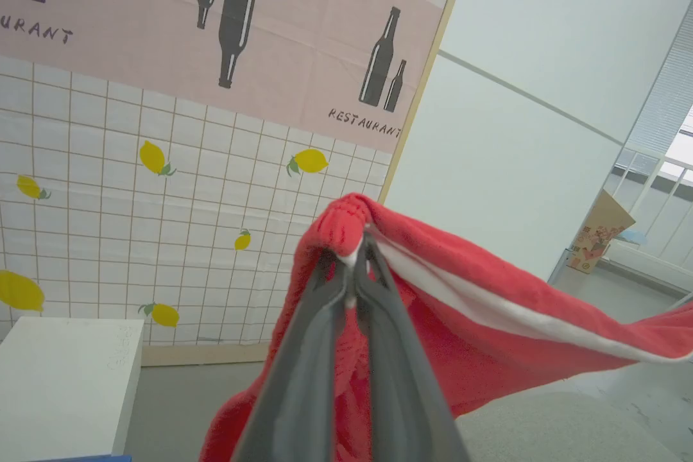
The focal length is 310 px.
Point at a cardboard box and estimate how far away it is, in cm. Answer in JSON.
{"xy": [608, 220], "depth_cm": 230.5}
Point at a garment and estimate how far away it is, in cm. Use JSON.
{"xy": [511, 335], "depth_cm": 13.8}
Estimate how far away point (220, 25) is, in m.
0.495
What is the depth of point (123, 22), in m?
0.449
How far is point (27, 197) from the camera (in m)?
0.496
